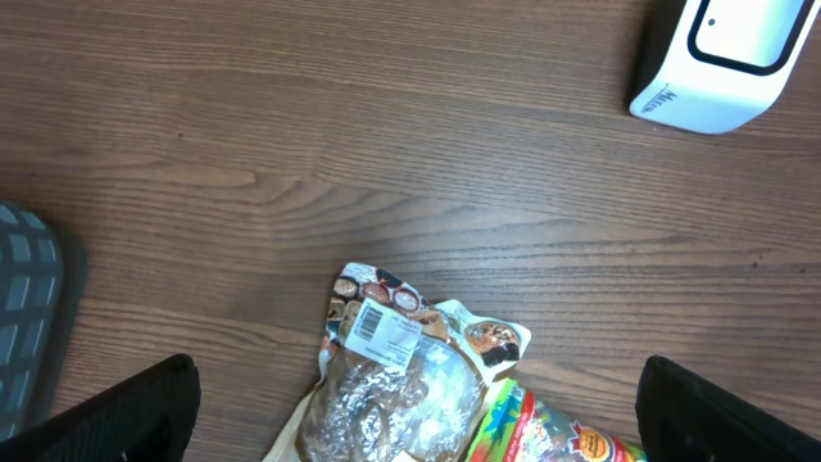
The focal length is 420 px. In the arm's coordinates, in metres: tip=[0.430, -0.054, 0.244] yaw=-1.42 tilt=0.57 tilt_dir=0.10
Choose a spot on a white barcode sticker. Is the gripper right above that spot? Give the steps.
White barcode sticker: at (382, 338)
Spot straight below the gripper: (402, 309)
Error right in the picture ~ -0.014 m
Error up in the picture ~ -0.021 m
Picture right, in the arm's axes = (cos(yaw), sin(yaw)) = (cos(-1.42), sin(-1.42)) = (0.150, -0.989)
Picture up, in the arm's axes = (-sin(yaw), cos(yaw)) = (0.989, 0.150)
Move = error right * picture right + error up * picture up = -0.014 * (0.150, -0.989) + (-0.021) * (0.989, 0.150) = (-0.023, 0.011) m
New position = tip + move = (0.430, -0.054) + (-0.023, 0.011) = (0.407, -0.043) m
Distance to move = sqrt((-0.023)**2 + 0.011**2) = 0.025 m
Lined up (within 0.02 m)? 0.025 >= 0.02, so no
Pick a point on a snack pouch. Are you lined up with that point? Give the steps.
Snack pouch: at (420, 358)
Spot straight below the gripper: (402, 309)
Error right in the picture ~ 0.013 m
Error up in the picture ~ -0.035 m
Picture right, in the arm's axes = (cos(yaw), sin(yaw)) = (cos(-1.42), sin(-1.42)) = (0.150, -0.989)
Picture up, in the arm's axes = (-sin(yaw), cos(yaw)) = (0.989, 0.150)
Move = error right * picture right + error up * picture up = 0.013 * (0.150, -0.989) + (-0.035) * (0.989, 0.150) = (-0.033, -0.018) m
New position = tip + move = (0.430, -0.054) + (-0.033, -0.018) = (0.397, -0.072) m
Distance to move = sqrt((-0.033)**2 + (-0.018)**2) = 0.038 m
Lined up (within 0.02 m)? 0.038 >= 0.02, so no
